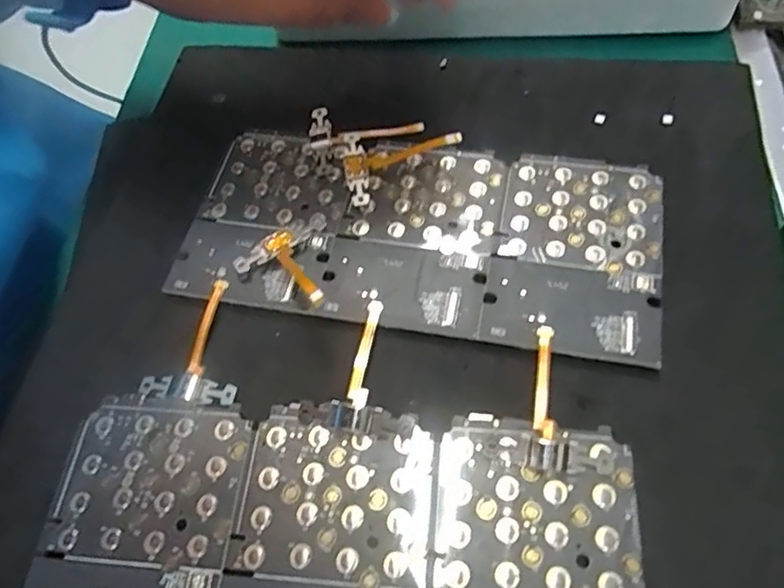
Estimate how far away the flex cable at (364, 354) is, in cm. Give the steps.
Endpoints: (374, 300), (354, 408)
Real size ~ 3.5 cm
Apparent size = sqrt((374 - 354)**2 + (408 - 300)**2) = 110 px
Focal length ~ 610 px
Distance from the camera = focal length * real size / apparent size = 610 * 3.5 / 110 = 19.4 cm
